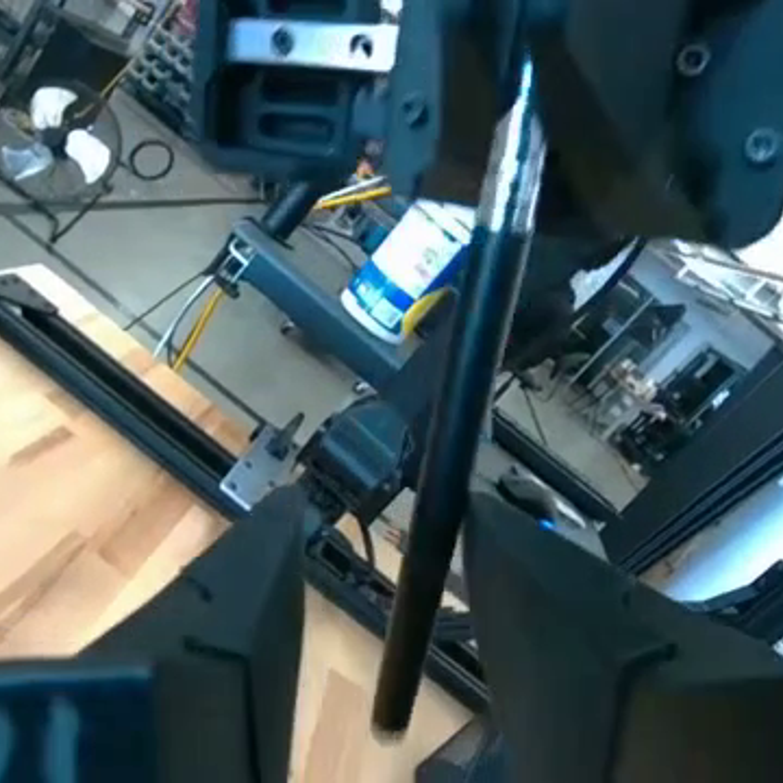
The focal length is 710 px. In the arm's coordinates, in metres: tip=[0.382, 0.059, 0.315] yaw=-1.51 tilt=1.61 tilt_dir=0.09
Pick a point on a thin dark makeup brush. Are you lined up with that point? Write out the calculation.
Thin dark makeup brush: at (464, 373)
Spot straight below the gripper: below the picture
Error right in the picture ≈ -0.009 m
Error up in the picture ≈ -0.007 m, ignoring height (the point only appears above the landing spot because of the viewpoint)
Picture right, in the arm's axes = (cos(yaw), sin(yaw)) = (cos(-1.51), sin(-1.51)) = (0.061, -0.998)
Picture up, in the arm's axes = (-sin(yaw), cos(yaw)) = (0.998, 0.061)
Move = error right × picture right + error up × picture up = -0.009 × (0.061, -0.998) + (-0.007) × (0.998, 0.061) = (-0.008, 0.009) m
Goal = tip + move = (0.382, 0.059) + (-0.008, 0.009) = (0.374, 0.068) m
Distance to move = √((-0.008)² + 0.009²) = 0.012 m
Lined up (within 0.02 m)? 0.012 < 0.02, so yes
